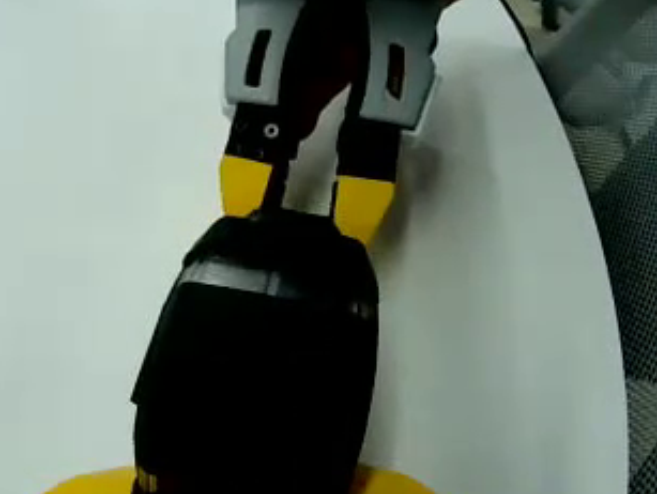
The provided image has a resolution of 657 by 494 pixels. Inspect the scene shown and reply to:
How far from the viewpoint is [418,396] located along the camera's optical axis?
164 millimetres

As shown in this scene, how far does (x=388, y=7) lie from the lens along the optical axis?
0.544 feet

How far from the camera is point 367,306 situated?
0.079 metres

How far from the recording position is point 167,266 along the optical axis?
0.587ft

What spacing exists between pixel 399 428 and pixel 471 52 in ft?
1.011

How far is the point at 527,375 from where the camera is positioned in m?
0.177

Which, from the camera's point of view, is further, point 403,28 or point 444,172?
point 444,172

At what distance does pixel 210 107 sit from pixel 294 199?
0.083m

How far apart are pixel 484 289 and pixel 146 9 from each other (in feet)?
1.099

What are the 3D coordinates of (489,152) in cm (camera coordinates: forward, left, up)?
(25.9, -9.8, 5.6)

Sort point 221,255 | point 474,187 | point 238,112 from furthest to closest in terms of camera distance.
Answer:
point 474,187
point 238,112
point 221,255

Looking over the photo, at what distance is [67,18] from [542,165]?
38.9 centimetres

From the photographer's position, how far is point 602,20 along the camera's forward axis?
0.932 ft

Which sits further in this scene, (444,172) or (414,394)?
(444,172)

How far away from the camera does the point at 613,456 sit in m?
0.159

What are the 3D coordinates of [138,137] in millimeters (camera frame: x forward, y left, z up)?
(223, 100, 60)

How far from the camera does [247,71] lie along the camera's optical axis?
0.555 ft

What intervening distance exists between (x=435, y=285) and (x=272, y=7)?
13.5 cm

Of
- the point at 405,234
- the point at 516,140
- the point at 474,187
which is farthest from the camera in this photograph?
the point at 516,140

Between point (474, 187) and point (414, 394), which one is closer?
point (414, 394)

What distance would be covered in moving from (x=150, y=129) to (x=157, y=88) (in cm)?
4.0

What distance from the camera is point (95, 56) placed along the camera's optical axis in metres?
0.270

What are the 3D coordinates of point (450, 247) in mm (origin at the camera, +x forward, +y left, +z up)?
(210, -58, 0)
